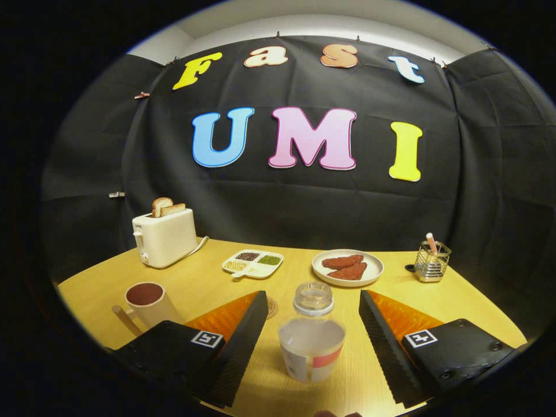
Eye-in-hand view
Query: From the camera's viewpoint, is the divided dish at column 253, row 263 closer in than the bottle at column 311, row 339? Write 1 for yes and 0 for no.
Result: 0
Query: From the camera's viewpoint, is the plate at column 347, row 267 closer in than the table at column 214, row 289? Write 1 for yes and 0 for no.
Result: 0
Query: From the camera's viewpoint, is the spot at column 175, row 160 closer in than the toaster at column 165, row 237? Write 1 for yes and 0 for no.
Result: 0
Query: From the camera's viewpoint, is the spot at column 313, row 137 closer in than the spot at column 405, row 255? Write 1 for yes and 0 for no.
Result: 0
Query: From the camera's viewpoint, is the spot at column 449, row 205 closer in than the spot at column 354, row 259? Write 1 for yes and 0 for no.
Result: 0
